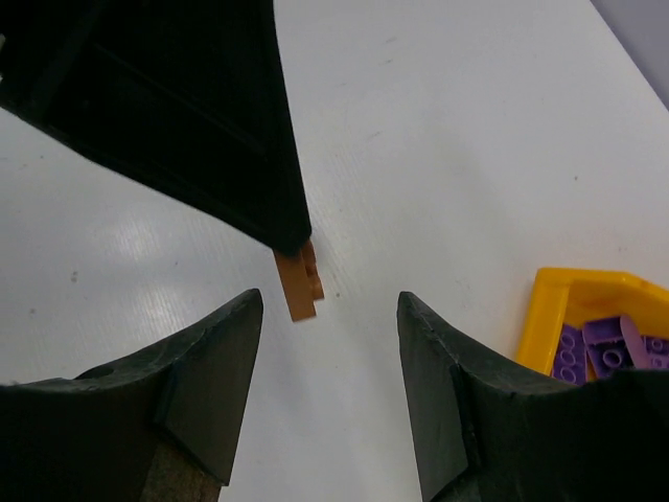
Between the brown lego seen at x=298, y=282 and the surface at x=409, y=179, the distance is 267 millimetres.
The surface at x=150, y=401 appears at a camera distance of 67 millimetres.
Seen from the camera, the surface at x=508, y=25 lies at a depth of 451 millimetres.
Between the brown lego seen at x=298, y=282 and the surface at x=205, y=31, the one closer to the camera is the surface at x=205, y=31.
Looking through the camera, the surface at x=596, y=151 is about 418 millimetres away.
The distance from the surface at x=150, y=401 to the surface at x=205, y=31 is 88 millimetres.
As far as I can tell, the surface at x=281, y=358 is 342 millimetres from the camera.
In camera coordinates, the surface at x=409, y=179 has a depth of 393 millimetres.
